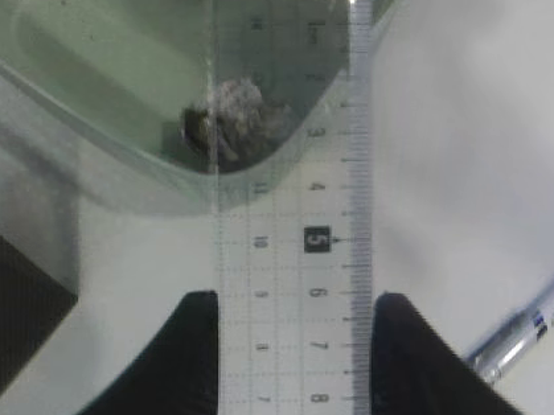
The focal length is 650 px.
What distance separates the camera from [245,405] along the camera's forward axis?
0.391ft

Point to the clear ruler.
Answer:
[295, 139]

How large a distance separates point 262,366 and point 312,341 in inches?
0.39

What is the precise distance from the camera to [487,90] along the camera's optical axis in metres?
0.354

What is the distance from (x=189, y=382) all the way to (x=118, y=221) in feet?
0.830

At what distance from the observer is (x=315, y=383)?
119mm

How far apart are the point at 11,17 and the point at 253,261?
0.312 meters

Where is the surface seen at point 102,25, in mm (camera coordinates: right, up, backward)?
(-99, 104, -368)

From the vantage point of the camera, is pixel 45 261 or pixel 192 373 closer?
pixel 192 373

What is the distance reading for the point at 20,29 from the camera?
14.38 inches

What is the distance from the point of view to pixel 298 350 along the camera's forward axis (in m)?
0.118

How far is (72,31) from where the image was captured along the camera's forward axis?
366 mm

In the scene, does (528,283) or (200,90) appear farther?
(200,90)

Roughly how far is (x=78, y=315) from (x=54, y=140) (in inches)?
3.69

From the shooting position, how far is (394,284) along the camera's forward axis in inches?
12.75

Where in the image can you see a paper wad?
(245, 118)

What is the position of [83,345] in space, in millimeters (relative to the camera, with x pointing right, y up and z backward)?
(-92, -65, -316)

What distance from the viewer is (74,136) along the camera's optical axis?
34.7 centimetres

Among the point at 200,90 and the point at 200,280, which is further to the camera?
the point at 200,90
